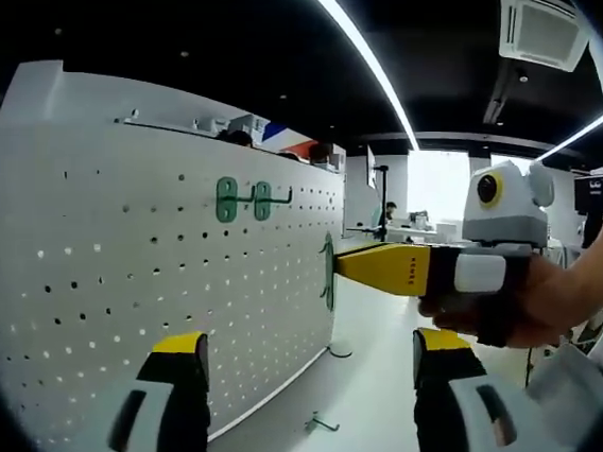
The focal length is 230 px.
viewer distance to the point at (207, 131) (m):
2.33
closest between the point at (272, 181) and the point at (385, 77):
point at (272, 181)
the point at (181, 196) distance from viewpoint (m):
0.17
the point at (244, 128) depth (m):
2.63
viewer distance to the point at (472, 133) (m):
3.39
